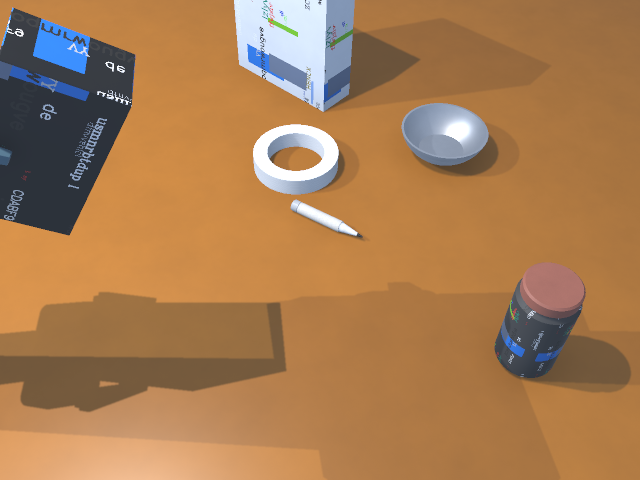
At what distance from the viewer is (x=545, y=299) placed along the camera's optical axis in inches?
24.76

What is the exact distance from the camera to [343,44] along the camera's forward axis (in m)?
0.951

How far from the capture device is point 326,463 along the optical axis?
647 mm

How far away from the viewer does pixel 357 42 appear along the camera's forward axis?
112.7 centimetres

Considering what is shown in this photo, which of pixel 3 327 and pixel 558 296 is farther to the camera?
pixel 3 327

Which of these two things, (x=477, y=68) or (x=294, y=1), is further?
(x=477, y=68)

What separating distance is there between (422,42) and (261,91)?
0.294 meters

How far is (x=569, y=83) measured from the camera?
1062mm

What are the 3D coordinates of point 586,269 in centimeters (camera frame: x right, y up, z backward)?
(31.7, -3.5, -81.2)

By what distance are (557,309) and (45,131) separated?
459 millimetres

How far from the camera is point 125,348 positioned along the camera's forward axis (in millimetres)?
727

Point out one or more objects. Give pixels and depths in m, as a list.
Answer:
- bowl [444,133]: 0.967 m
- marker [322,218]: 0.842 m

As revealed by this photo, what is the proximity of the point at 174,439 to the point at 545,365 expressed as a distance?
1.233ft

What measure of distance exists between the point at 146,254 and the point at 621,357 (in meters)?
0.547

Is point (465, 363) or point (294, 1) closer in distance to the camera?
point (465, 363)

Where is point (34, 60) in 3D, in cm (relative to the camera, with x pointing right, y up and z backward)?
(-19.8, 12.4, -47.3)

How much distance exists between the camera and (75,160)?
532mm

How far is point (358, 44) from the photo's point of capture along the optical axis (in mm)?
1123
